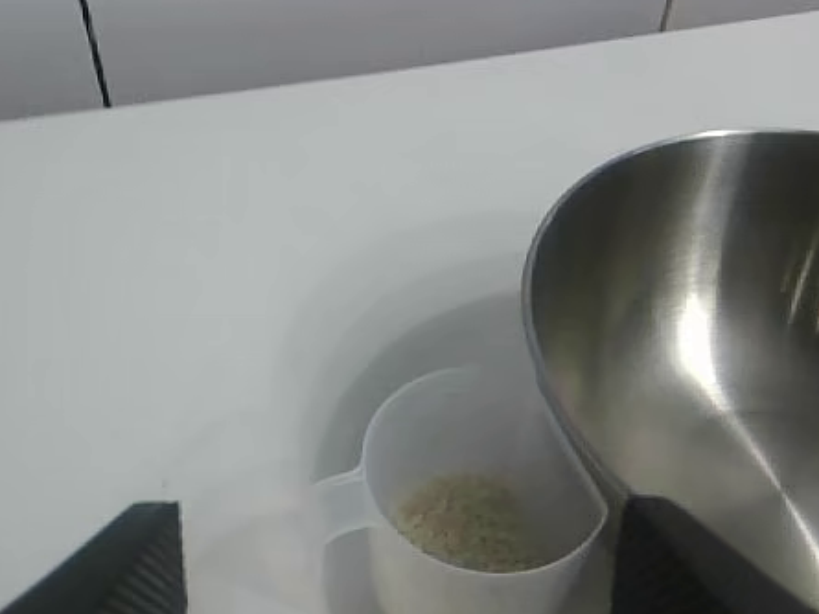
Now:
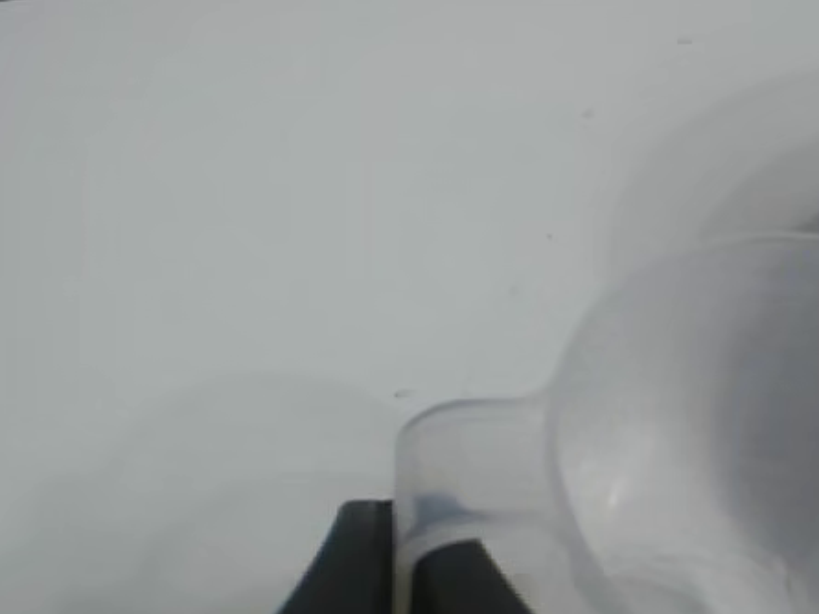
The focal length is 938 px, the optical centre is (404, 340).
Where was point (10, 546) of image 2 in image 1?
out of view
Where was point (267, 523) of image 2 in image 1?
[29, 538]
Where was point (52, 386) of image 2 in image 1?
out of view
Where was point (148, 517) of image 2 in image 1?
out of view
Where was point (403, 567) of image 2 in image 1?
on the gripper
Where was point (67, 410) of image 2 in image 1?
out of view
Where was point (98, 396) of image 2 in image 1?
out of view
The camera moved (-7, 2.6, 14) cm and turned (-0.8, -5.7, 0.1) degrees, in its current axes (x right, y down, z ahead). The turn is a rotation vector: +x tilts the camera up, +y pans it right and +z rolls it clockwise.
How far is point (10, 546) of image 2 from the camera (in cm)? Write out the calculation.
In image 1: out of view, so can't triangulate
Estimated depth ≈ 21.1 cm
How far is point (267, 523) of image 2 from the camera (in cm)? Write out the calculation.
In image 1: (29, 538)
Lens distortion: small
Without the rotation = (29, 538) rotated by (0.8, 5.7, -0.1) degrees = (135, 519)
Parallax in x = 135 - 267 = -132 px
Pixels from centre = 135 - 404 = -269 px
Depth = (focal length * move right - pixels from centre * move ahead) / parallax = (938 * (-7) - (-269) * 14) / (-132) = (-6566 - (-3766)) / (-132) = -2800 / (-132) = 21.2 cm
